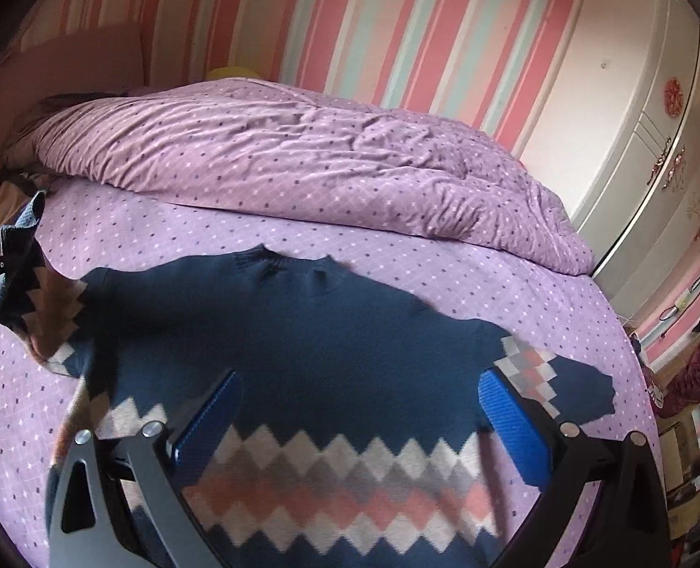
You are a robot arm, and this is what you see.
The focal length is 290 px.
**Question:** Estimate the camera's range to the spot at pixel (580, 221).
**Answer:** 35.5 inches

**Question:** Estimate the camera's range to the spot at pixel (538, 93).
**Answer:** 39.9 inches

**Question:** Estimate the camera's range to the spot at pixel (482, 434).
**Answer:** 12.9 inches

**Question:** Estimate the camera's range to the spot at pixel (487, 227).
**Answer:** 24.1 inches

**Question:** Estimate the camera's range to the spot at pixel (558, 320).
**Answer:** 20.7 inches

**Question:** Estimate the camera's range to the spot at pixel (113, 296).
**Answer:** 12.8 inches

